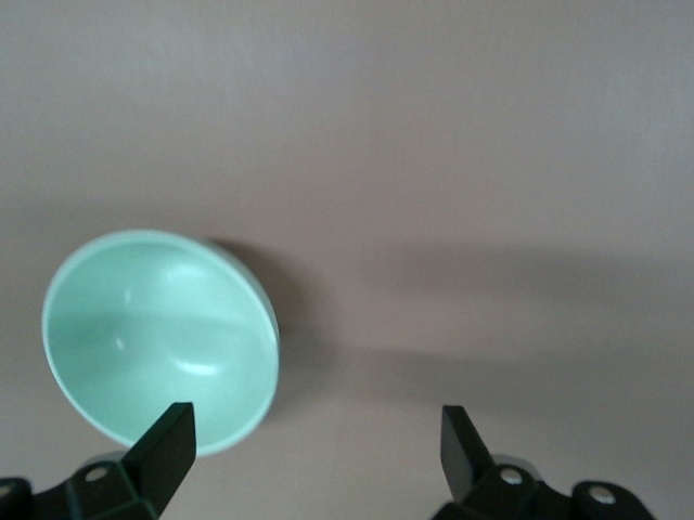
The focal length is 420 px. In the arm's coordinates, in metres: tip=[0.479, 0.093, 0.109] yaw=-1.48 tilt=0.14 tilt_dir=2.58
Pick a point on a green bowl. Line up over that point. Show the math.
Green bowl: at (157, 320)
Going straight down, the gripper lands at: (345, 314)
Error right in the image ≈ -0.124 m
Error up in the image ≈ -0.003 m
Image right, in the arm's axes = (cos(yaw), sin(yaw)) = (cos(-1.48), sin(-1.48)) = (0.091, -0.996)
Image up, in the arm's axes = (-sin(yaw), cos(yaw)) = (0.996, 0.091)
Move = error right × image right + error up × image up = -0.124 × (0.091, -0.996) + (-0.003) × (0.996, 0.091) = (-0.014, 0.123) m
New position = tip + move = (0.479, 0.093) + (-0.014, 0.123) = (0.465, 0.216) m
Length of the move = √((-0.014)² + 0.123²) = 0.124 m
Already lined up (within 0.02 m)? 0.124 ≥ 0.02, so no
